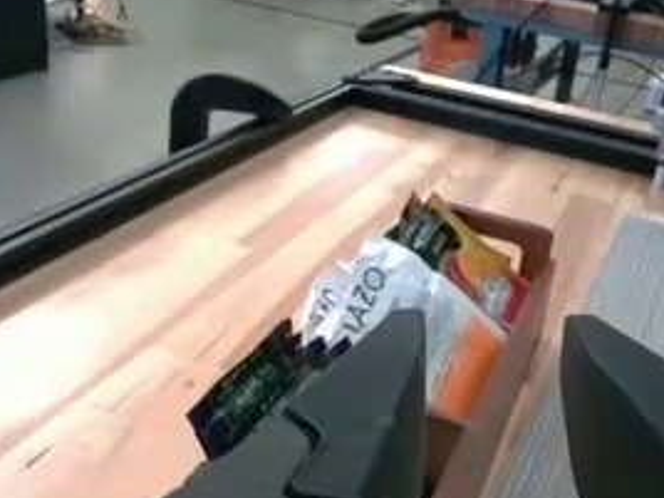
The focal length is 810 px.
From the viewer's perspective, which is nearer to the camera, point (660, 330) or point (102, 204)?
point (660, 330)

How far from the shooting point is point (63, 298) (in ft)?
1.489

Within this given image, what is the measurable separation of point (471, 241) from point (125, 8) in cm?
491.0

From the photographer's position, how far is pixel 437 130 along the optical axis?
77.3 cm

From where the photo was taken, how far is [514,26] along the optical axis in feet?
5.665

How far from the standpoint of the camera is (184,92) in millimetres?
693

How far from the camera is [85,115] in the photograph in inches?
136.07

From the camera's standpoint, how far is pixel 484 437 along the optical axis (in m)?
0.318

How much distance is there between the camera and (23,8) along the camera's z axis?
12.129 feet

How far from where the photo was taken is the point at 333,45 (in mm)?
4707

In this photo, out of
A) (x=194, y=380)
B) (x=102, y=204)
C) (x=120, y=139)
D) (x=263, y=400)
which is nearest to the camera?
(x=263, y=400)

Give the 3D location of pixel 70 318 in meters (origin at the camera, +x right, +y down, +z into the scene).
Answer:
(-0.133, 0.035, 0.436)

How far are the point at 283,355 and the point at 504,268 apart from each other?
158 millimetres

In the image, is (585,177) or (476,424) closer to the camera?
(476,424)

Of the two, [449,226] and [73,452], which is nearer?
[73,452]

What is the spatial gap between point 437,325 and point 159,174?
306 mm

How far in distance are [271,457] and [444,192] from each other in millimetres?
577

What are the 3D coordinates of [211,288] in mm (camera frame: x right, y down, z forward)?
(-67, 22, 473)

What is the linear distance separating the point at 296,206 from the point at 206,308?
0.504ft

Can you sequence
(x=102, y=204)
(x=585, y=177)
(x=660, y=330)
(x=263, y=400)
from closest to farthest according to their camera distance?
(x=263, y=400), (x=660, y=330), (x=102, y=204), (x=585, y=177)

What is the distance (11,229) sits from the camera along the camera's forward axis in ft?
1.578

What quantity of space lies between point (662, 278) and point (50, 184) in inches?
101.69

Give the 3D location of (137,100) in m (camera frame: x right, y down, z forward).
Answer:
(-0.851, -0.665, 3.682)
